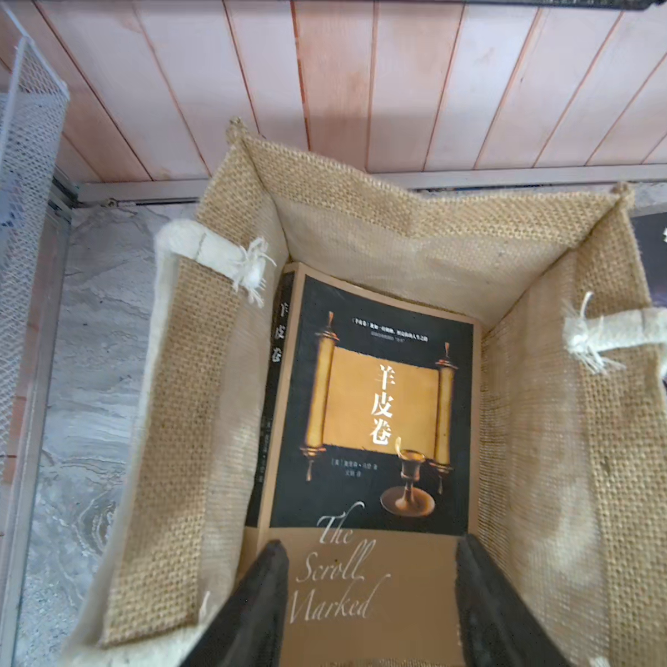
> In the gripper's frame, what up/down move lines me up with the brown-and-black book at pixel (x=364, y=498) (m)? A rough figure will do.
down: 0.09 meters
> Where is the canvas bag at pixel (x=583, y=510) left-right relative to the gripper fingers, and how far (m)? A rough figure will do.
right: 0.09 meters
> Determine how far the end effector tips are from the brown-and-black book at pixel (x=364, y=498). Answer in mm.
132 millimeters
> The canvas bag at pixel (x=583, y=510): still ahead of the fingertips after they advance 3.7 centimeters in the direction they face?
yes
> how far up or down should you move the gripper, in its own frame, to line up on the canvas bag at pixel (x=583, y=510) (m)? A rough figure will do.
down: 0.05 meters
